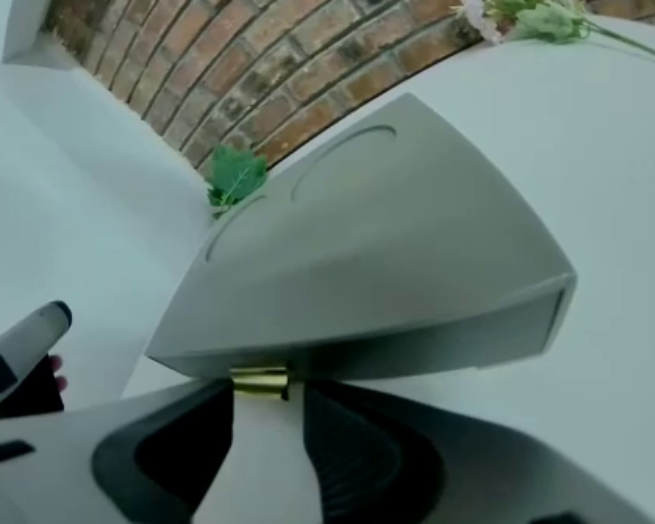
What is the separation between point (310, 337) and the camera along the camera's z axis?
0.09 metres

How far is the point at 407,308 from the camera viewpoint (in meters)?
0.08

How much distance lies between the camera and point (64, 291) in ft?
0.94

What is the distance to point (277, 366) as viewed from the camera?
0.10 m

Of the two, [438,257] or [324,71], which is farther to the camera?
[324,71]

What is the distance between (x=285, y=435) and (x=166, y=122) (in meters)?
0.61

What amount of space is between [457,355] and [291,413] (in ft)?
0.30

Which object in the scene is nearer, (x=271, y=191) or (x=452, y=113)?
(x=271, y=191)

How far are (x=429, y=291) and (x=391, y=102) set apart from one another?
0.556ft

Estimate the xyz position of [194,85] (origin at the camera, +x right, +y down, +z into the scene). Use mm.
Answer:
(-244, -360, 353)

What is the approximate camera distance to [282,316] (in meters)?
0.10

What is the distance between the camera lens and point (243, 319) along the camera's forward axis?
0.11 metres

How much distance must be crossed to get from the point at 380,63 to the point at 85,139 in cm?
58.0

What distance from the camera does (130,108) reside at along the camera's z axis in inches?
14.40

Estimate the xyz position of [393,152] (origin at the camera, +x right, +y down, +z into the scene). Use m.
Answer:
(0.038, -0.060, 0.128)

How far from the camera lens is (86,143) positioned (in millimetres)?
284

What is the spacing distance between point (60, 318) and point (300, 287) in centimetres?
16.1

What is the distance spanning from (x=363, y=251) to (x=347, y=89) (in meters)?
0.41

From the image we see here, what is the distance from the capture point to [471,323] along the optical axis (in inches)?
2.42

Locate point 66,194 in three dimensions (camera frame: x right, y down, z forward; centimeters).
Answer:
(-48.1, -13.5, 26.5)

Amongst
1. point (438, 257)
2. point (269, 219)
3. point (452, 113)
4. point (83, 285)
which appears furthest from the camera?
point (83, 285)

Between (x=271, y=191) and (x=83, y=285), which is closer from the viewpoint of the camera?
(x=271, y=191)

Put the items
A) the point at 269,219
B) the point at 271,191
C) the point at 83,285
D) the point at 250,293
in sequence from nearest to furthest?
1. the point at 250,293
2. the point at 269,219
3. the point at 271,191
4. the point at 83,285
